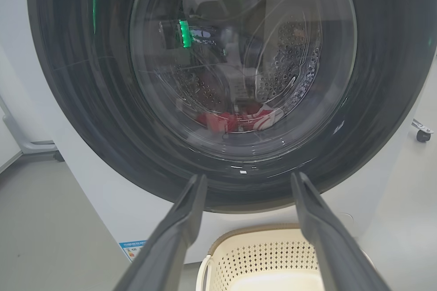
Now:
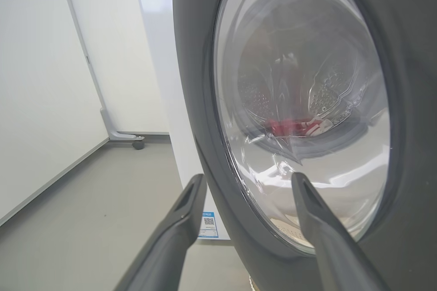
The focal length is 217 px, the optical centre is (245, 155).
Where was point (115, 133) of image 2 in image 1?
[28, 145]
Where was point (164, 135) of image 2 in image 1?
hidden
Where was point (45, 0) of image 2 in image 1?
out of view
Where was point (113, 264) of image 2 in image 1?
out of view
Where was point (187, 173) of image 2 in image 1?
[105, 196]
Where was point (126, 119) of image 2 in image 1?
[40, 127]
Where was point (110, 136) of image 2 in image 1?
[23, 150]
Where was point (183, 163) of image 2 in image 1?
[97, 186]
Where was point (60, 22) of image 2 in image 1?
out of view
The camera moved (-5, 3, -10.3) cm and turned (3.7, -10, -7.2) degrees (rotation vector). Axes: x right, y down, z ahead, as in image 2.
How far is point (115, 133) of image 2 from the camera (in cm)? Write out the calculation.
In image 1: (28, 145)
Lens distortion: too large to triangulate
Depth by eye ≈ 112.3 cm
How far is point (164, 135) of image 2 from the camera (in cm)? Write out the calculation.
In image 1: hidden, so can't triangulate
Depth by eye ≈ 112.9 cm
